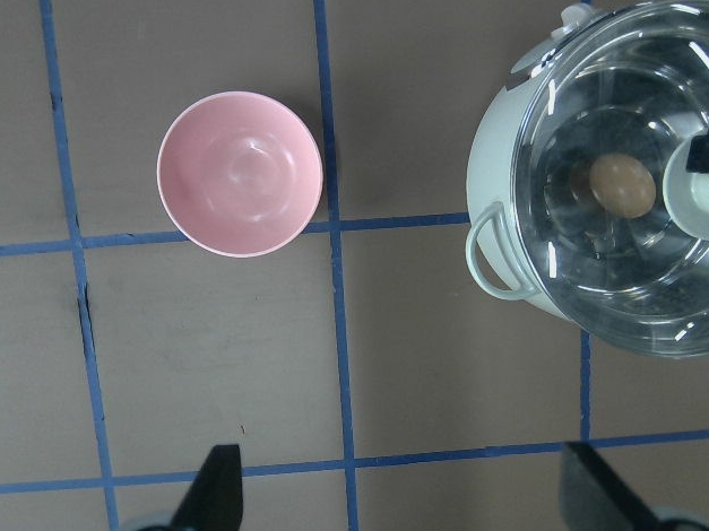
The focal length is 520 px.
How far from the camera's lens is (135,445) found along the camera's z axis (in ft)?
1.687

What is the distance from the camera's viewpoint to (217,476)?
0.127 meters

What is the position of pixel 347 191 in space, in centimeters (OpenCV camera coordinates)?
(-0.6, -6.9, 48.6)

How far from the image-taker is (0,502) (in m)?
0.518

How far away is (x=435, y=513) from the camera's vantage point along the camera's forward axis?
533 mm

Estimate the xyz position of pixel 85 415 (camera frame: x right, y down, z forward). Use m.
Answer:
(-0.261, 0.145, 0.509)

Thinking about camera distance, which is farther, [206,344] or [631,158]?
[206,344]

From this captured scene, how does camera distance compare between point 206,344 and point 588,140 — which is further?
point 206,344

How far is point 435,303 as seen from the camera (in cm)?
50.3

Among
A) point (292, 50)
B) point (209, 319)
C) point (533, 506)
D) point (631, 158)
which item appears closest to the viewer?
point (631, 158)

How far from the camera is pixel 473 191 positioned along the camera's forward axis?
446 mm

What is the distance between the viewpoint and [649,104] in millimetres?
438

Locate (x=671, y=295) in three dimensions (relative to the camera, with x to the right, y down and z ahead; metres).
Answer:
(0.259, 0.025, 0.426)

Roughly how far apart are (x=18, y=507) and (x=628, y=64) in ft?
2.265

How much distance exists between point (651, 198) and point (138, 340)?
1.550ft

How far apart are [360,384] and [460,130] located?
260 mm

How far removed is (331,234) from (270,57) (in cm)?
16.8

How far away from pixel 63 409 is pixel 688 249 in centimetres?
59.0

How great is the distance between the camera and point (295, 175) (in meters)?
0.466

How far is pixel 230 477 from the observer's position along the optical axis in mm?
134

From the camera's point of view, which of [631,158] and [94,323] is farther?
[94,323]

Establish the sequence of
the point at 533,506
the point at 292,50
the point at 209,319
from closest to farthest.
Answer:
the point at 292,50, the point at 209,319, the point at 533,506

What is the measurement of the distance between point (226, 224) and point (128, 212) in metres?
0.097
